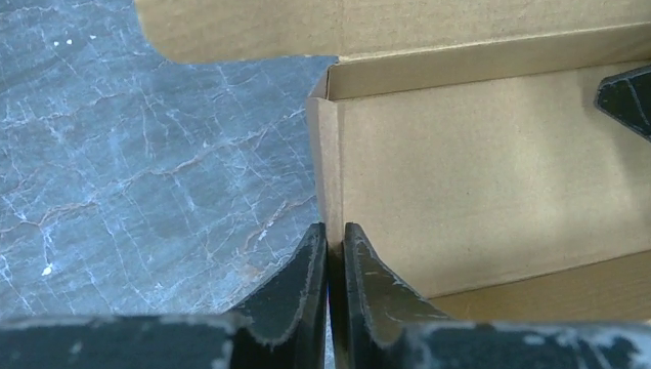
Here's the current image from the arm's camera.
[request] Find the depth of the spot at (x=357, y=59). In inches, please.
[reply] The camera is 4.8 inches from the spot at (x=357, y=59).
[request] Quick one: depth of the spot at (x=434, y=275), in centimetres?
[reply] The camera is 18.1 centimetres from the spot at (x=434, y=275).
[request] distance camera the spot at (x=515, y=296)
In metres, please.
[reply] Its depth is about 0.179 metres.
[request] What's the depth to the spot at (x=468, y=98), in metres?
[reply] That's 0.173 metres.
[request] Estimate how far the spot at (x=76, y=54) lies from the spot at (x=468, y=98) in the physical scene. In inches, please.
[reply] The distance is about 8.9 inches.
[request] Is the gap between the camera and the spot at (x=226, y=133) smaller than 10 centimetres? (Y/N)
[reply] N
